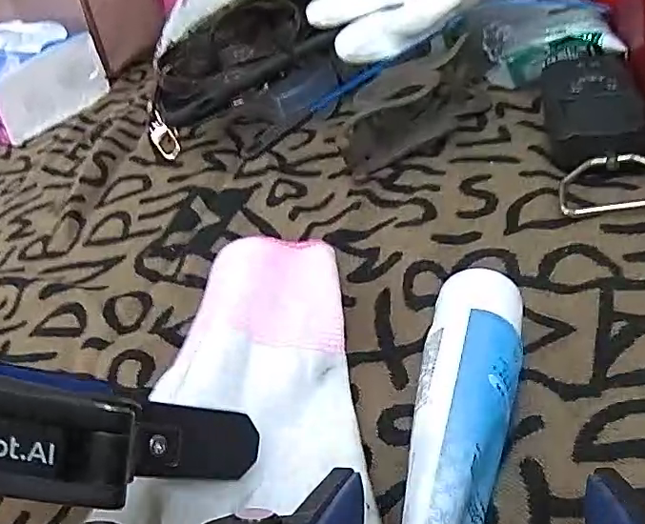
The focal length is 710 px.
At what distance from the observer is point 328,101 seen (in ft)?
1.344

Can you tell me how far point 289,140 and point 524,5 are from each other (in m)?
0.149

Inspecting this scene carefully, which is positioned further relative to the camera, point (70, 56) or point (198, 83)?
point (70, 56)

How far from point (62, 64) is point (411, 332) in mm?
430

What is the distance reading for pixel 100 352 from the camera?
0.940 ft

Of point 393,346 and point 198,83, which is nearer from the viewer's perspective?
point 393,346

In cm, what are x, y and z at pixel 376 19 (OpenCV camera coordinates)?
(2.5, -13.1, 36.8)

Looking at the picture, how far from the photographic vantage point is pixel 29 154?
514mm

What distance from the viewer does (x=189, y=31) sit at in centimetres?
41.9

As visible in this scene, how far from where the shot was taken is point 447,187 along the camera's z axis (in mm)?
309

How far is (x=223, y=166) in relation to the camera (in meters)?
0.388

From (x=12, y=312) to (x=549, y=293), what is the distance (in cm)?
25.9

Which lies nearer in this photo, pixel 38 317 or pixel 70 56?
pixel 38 317

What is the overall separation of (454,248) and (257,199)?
11.4 cm

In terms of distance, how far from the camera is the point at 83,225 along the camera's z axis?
1.287ft

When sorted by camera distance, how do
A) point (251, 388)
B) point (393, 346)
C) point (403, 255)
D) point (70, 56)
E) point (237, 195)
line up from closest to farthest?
1. point (251, 388)
2. point (393, 346)
3. point (403, 255)
4. point (237, 195)
5. point (70, 56)

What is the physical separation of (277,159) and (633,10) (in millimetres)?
196

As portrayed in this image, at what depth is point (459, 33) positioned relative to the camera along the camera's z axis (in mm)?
362

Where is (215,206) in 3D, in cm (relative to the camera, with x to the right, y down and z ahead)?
(-5.4, -2.8, 35.3)

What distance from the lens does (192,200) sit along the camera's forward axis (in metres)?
0.367

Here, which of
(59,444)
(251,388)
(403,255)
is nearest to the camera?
(59,444)

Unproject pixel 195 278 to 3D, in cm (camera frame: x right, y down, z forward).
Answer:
(-5.5, 0.7, 30.4)

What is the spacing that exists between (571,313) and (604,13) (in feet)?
0.750
